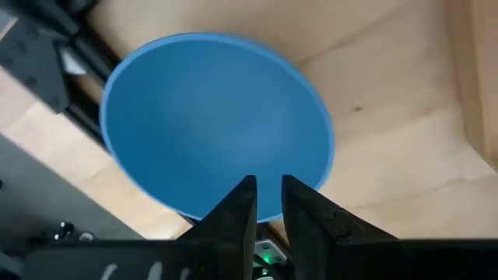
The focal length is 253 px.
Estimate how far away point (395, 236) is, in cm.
31.1
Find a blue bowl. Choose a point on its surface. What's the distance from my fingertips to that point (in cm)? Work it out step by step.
Where the fingertips would meet: at (274, 186), depth ≈ 11.0 cm
Blue bowl: at (211, 125), depth ≈ 21.7 cm
Forward = object depth - fingertip depth = 21.7 - 11.0 = 10.7 cm
Right of the fingertips ≈ -4.4 cm
Down from the fingertips ≈ -3.3 cm
Distance = √(forward² + right² + down²) = √(10.7² + (-4.4)² + (-3.3)²) = 12.0 cm
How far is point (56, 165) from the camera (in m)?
0.283
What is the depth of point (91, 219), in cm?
181.2
